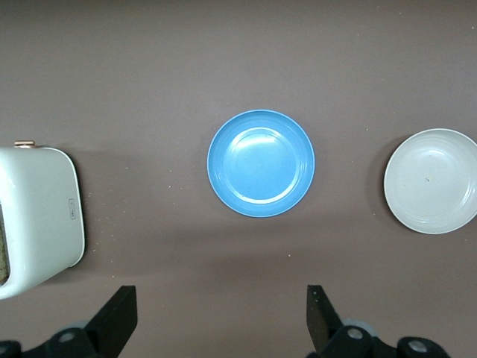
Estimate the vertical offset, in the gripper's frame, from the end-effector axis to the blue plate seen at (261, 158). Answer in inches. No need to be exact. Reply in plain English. The gripper's vertical error to the blue plate seen at (261, 158), expressed in its own frame, is 3 inches up.
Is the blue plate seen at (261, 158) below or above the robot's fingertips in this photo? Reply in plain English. In the photo, the blue plate seen at (261, 158) is above the robot's fingertips.
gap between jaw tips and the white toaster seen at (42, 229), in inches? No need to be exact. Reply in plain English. The distance from the fingertips to the white toaster seen at (42, 229) is 16 inches.
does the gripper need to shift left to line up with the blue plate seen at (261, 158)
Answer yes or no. No
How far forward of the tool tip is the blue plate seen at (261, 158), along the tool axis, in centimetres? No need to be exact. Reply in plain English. The approach-axis offset between the TCP and the blue plate seen at (261, 158) is 39 centimetres.
